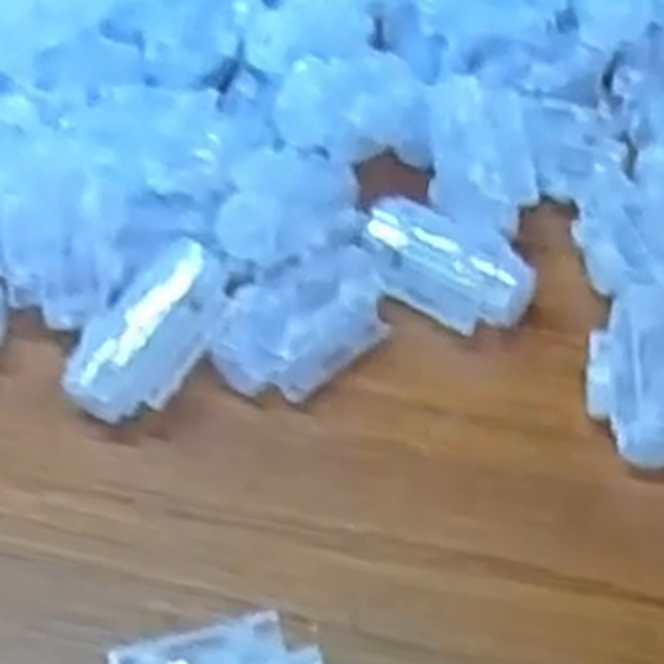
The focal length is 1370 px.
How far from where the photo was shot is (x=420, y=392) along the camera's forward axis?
0.511 m

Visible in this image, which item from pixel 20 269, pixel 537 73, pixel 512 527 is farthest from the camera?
pixel 537 73

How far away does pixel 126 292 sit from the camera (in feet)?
1.696

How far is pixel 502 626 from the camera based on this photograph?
1.467 feet

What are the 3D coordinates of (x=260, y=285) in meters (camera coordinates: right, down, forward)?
(-0.027, -0.018, 0.526)

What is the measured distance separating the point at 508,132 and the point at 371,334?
106 mm

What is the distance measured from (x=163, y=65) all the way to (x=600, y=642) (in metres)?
0.308

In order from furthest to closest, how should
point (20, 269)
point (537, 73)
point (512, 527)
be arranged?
point (537, 73), point (20, 269), point (512, 527)

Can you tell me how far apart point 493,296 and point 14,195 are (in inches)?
7.24

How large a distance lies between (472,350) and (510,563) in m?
0.094

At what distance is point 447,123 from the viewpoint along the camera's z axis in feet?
1.840

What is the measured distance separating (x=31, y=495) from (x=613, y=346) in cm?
21.3

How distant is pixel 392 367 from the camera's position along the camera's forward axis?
0.519 m

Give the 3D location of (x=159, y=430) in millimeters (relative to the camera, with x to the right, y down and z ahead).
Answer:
(-62, 35, 506)

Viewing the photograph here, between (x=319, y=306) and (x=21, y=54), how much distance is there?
0.564 feet

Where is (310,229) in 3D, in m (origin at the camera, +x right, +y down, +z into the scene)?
(-0.008, -0.039, 0.530)

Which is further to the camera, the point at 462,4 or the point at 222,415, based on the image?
the point at 462,4

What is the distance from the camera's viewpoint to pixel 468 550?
1.533 ft

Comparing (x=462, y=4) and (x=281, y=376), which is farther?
(x=462, y=4)

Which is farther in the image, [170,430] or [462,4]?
[462,4]

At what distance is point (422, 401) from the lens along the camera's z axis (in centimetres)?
50.8

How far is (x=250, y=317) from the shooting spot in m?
0.508

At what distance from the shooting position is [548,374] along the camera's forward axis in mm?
512
